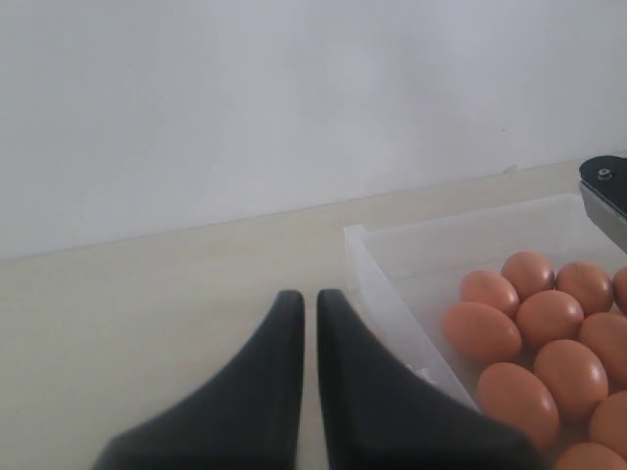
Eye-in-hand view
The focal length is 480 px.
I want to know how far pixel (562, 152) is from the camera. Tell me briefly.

Maybe 0.677 meters.

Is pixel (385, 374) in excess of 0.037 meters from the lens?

Yes.

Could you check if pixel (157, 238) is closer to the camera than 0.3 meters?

No.

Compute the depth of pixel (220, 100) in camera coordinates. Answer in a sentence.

That's 0.555 meters.

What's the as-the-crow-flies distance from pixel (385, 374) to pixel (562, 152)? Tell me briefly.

About 0.696 meters.

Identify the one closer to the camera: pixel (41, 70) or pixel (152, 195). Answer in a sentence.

That's pixel (41, 70).

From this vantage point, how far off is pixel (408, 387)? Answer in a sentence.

The depth is 0.074 meters.

